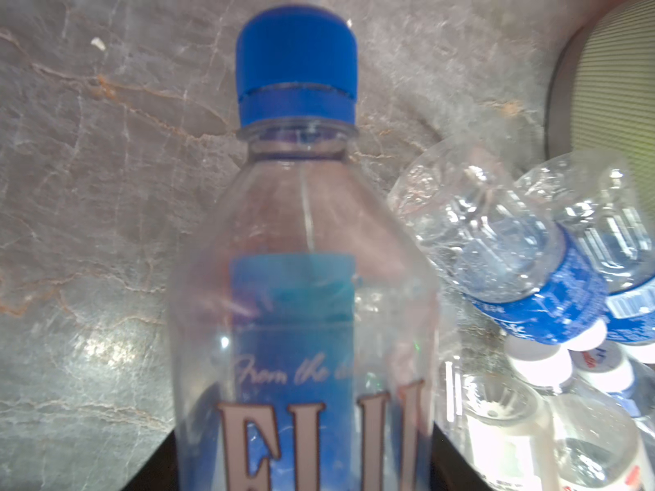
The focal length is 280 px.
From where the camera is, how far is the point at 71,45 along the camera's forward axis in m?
0.12

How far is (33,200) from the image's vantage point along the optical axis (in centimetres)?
11.3

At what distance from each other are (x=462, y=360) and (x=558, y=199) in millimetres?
117

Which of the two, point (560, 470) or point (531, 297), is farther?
point (560, 470)

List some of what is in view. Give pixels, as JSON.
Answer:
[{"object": "blue cap", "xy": [297, 63]}]

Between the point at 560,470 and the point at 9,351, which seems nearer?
the point at 9,351

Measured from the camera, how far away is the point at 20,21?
4.33 inches

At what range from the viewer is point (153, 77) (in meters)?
0.13

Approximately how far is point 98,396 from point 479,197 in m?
0.20

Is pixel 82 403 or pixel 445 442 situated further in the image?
pixel 82 403

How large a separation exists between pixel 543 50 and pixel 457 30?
0.297ft

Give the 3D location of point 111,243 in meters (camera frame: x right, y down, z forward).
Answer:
(-0.104, -0.001, 0.125)

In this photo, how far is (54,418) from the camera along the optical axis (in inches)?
4.59

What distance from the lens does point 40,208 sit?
0.373 feet

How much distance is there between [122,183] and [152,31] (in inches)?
2.87

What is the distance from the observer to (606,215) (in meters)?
0.17

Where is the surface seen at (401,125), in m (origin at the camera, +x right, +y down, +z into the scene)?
(0.048, -0.075, 0.188)

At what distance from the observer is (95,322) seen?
4.83 inches
